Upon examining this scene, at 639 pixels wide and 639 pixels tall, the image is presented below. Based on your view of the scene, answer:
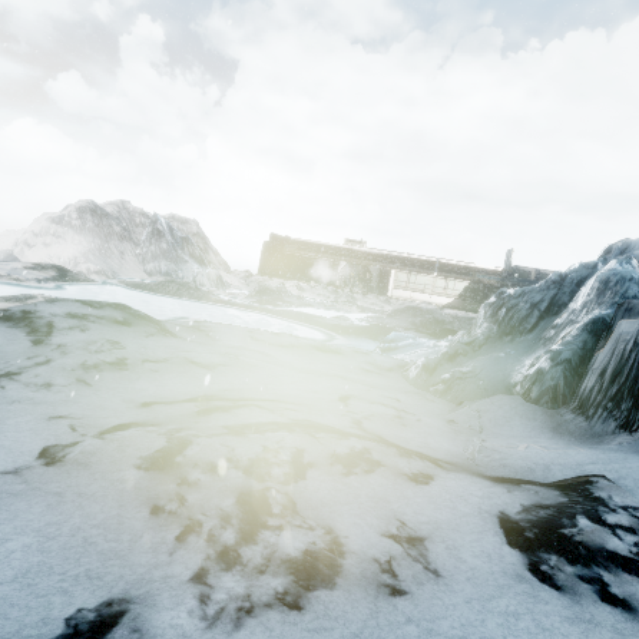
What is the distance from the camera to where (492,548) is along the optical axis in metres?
4.93

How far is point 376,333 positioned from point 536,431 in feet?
40.8

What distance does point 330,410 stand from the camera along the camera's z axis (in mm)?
8826

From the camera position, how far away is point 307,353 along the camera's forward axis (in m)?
15.0

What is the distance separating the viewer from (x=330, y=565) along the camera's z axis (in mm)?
4131

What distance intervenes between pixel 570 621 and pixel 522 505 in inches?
68.2

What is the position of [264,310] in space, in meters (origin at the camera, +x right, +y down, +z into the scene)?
(-3.15, -0.57, 25.27)

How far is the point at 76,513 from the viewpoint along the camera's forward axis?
14.2 ft

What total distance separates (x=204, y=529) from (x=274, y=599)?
96cm

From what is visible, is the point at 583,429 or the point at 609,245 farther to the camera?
the point at 609,245

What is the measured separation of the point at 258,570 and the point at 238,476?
1.36 metres

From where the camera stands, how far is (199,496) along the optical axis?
4.75 meters

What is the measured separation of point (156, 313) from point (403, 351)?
11.1 metres

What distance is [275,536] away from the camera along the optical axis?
14.1ft

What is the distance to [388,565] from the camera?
171 inches

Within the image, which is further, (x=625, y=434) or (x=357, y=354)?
(x=357, y=354)

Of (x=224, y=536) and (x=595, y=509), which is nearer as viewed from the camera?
(x=224, y=536)

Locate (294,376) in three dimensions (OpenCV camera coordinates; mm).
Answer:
(-681, 1391, 11657)

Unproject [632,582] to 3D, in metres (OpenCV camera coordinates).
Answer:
(2.85, 2.40, 4.70)

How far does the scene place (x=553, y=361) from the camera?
10.4m

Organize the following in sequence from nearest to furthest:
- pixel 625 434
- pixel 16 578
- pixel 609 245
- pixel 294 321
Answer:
pixel 16 578, pixel 625 434, pixel 609 245, pixel 294 321

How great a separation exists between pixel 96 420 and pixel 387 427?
4.92m

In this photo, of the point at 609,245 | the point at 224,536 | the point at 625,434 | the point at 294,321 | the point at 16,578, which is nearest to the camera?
the point at 16,578
